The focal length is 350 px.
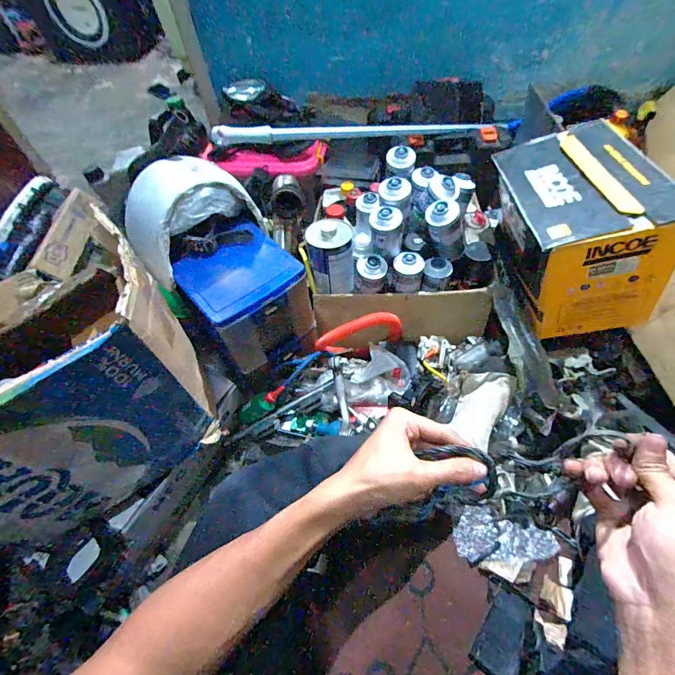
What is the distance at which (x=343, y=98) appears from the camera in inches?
39.56

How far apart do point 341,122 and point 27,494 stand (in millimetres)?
1082

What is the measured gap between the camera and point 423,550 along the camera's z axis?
63.3 cm

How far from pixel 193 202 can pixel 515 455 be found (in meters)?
0.729

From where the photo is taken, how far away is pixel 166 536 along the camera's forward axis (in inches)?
23.71

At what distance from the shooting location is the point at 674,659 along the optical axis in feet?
0.689

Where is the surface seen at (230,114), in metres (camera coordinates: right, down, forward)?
(-0.311, -0.650, 1.024)

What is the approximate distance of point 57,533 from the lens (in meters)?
0.494

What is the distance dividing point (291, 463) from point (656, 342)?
2.398ft

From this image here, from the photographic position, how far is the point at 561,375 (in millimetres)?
676

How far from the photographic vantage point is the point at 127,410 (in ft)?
1.490

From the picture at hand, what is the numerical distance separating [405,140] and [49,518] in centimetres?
102.8

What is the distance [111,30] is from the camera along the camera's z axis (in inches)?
69.07

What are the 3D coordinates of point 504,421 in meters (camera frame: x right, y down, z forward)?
(0.318, 0.160, 0.666)

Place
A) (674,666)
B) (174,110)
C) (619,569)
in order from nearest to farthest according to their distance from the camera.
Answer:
(674,666) → (619,569) → (174,110)

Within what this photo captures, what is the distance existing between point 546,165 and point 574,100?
636mm

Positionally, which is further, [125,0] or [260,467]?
[125,0]

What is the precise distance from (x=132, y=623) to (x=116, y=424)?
0.802 ft

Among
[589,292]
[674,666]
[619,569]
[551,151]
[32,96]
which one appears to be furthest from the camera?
[32,96]

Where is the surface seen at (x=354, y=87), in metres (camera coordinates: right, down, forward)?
(0.049, -0.706, 0.993)

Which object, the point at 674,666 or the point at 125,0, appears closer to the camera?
the point at 674,666

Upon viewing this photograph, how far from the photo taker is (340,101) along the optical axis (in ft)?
3.307
